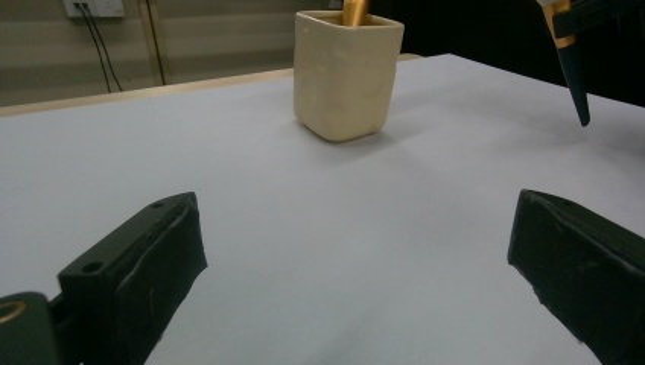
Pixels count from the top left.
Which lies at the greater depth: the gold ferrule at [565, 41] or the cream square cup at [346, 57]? the gold ferrule
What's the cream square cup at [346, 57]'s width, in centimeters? approximately 9.8 cm
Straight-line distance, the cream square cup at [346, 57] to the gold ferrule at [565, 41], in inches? approximately 9.1 in
